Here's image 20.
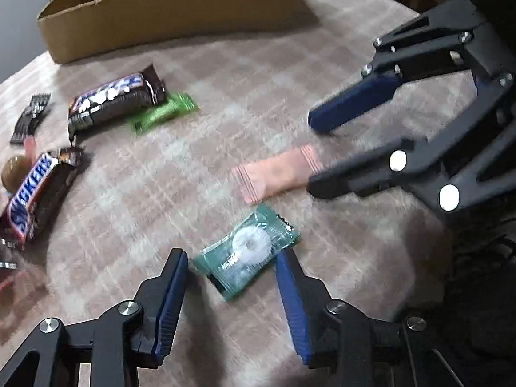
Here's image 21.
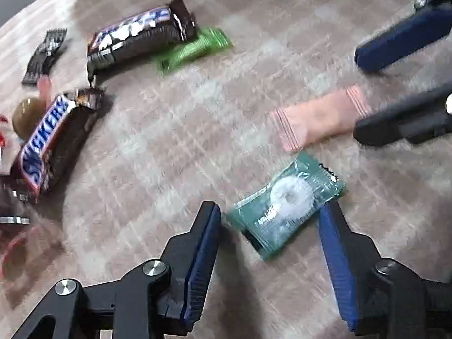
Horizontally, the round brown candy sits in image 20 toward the left.
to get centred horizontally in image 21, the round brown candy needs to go right.
